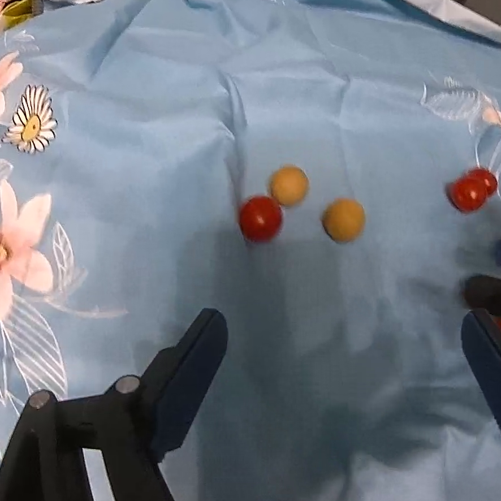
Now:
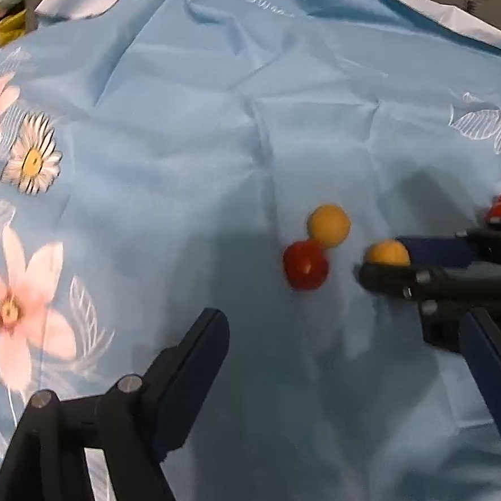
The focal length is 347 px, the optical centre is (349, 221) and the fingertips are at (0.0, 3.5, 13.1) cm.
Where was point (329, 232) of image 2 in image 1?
[288, 191]
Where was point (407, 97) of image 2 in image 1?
[384, 78]
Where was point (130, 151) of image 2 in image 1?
[118, 118]
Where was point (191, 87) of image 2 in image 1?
[178, 64]
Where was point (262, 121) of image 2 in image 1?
[237, 93]
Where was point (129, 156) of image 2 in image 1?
[116, 122]
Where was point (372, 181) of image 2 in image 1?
[338, 151]
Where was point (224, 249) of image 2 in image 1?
[191, 202]
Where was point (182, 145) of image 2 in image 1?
[164, 112]
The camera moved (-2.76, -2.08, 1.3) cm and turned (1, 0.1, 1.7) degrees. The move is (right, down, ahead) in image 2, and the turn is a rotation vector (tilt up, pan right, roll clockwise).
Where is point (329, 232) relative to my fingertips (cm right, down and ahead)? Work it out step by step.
Same point in image 1: (288, 191)
Lens distortion: small
Without the rotation = (288, 191) rotated by (-1, -0.1, -1.7) degrees = (287, 199)
Shift in x = 287 - 329 = -42 px
Pixels from centre = 287 - 349 = -62 px
Depth = (focal length * move right - pixels from centre * move ahead) / shift = (347 * (-2.76) - (-62) * 1.3) / (-42) = (-957.72 - (-80.6)) / (-42) = -877.12 / (-42) = 20.9 cm
Right of the camera = (x - centre x) * depth / focal length = (329 - 349) * 20.9 / 347 = -1.2 cm
Down from the camera = (y - centre y) * depth / focal length = (232 - 221) * 20.9 / 347 = 0.7 cm
Offset = (right, down, depth) - fingertips = (-1.2, 0.7, 20.9) - (0.0, 3.5, 13.1) = (-1.2, -2.8, 7.8) cm
Is that point where the fingertips would close? no
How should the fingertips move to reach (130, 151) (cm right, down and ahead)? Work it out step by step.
Same point in image 1: (118, 118)
Lens distortion: too large to triangulate
Depth by eye ~ 18.0 cm
Right of the camera ~ -13.5 cm
Down from the camera ~ -4.3 cm
Offset = (right, down, depth) - fingertips = (-13.5, -4.3, 18.0) - (0.0, 3.5, 13.1) = (-13.5, -7.8, 4.9) cm
Is that point where the fingertips would close? no
